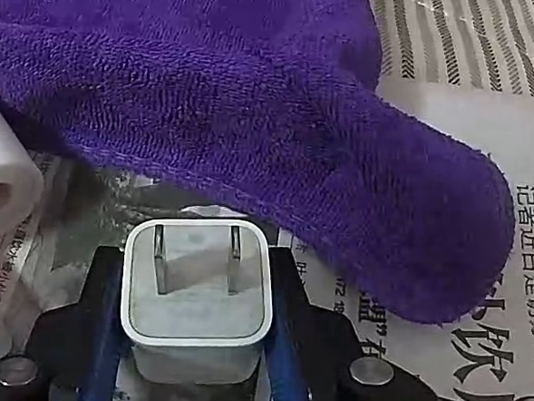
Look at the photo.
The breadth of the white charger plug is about 2.7 cm.
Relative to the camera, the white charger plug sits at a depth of 9.7 cm.
